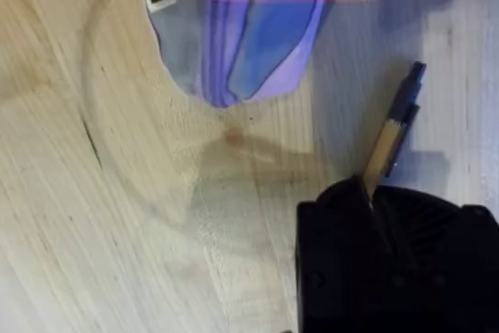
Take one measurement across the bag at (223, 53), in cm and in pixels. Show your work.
Real size ≈ 6.9 cm
Edge pixels: (160, 53), (309, 53)
Size in pixels = 309 - 160 = 149 px
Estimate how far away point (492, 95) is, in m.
0.19
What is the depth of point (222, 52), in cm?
10.5
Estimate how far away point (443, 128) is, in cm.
19.4
